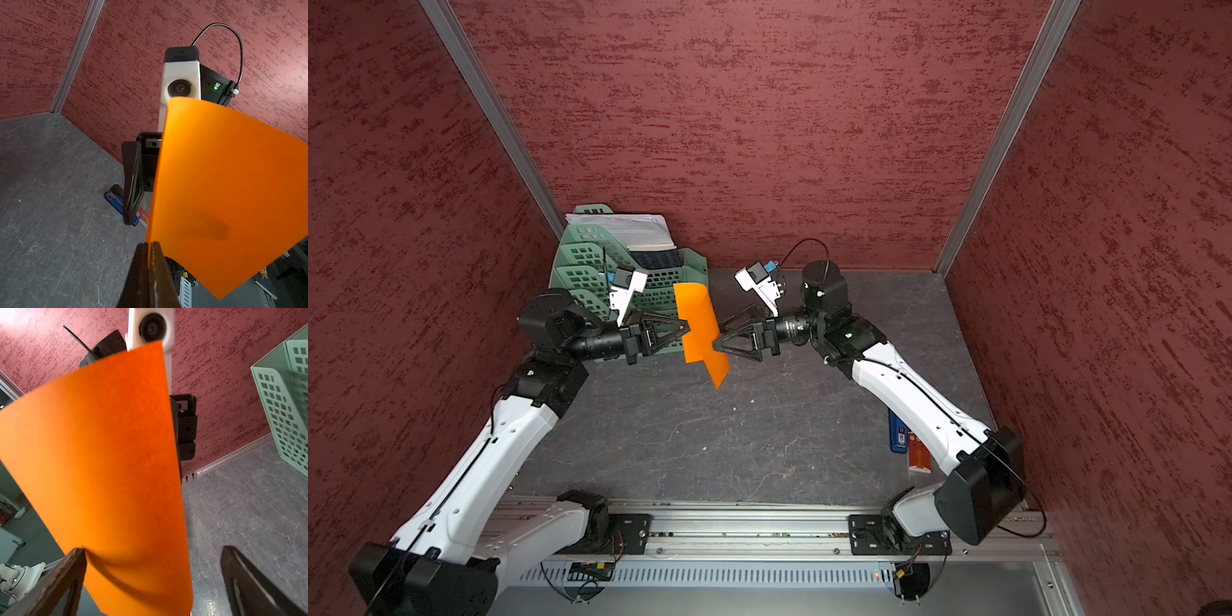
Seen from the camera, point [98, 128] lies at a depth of 864 millimetres.
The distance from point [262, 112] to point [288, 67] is 162 millimetres.
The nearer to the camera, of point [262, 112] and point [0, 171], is point [0, 171].
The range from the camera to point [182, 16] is 654 millimetres.
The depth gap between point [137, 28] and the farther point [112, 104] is 116 millimetres.
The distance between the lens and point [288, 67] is 639 millimetres.
